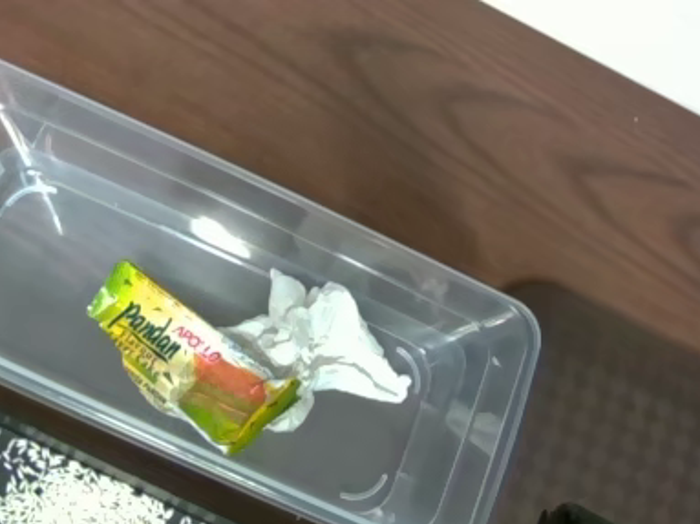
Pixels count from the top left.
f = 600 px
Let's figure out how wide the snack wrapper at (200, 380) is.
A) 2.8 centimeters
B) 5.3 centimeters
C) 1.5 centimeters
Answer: B
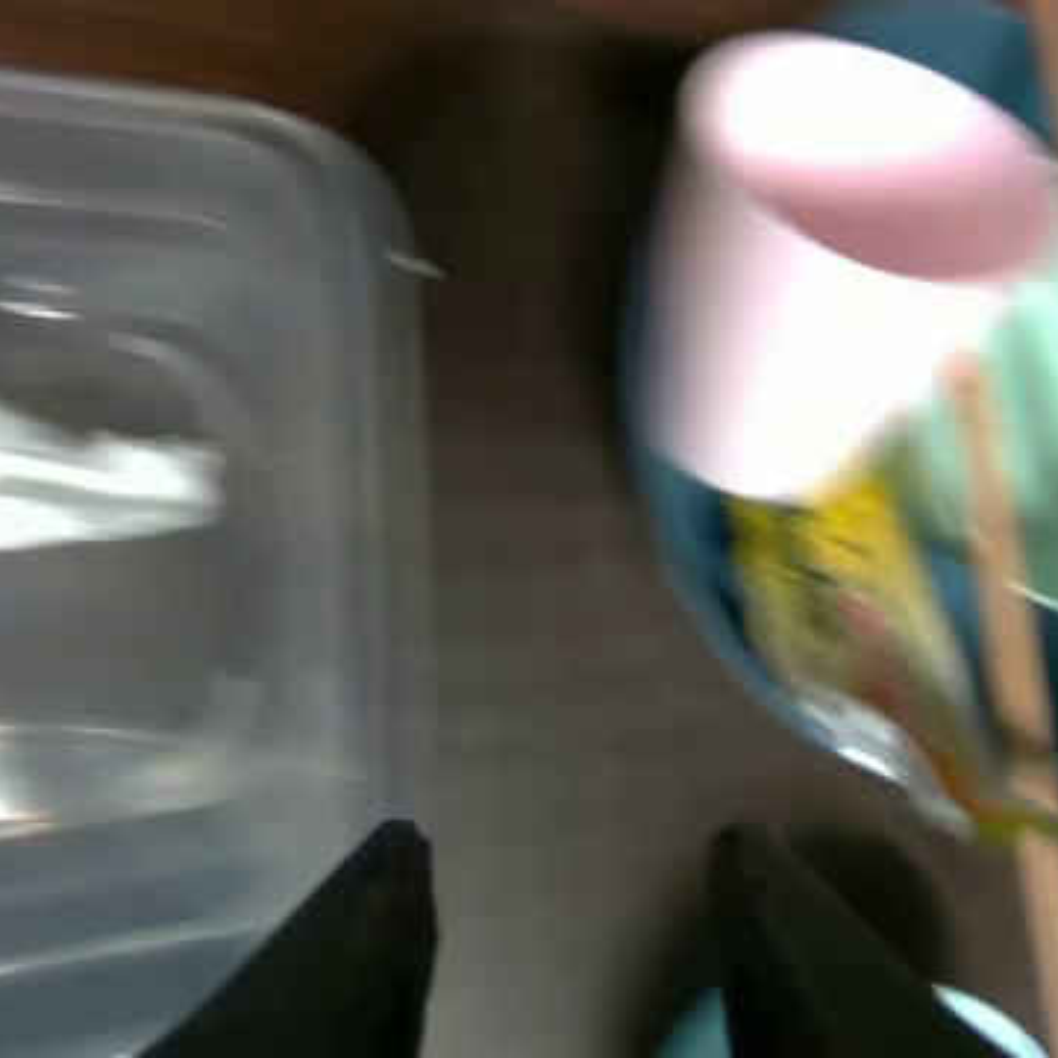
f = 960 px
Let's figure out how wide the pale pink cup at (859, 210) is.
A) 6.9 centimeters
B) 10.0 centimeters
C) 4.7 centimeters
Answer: A
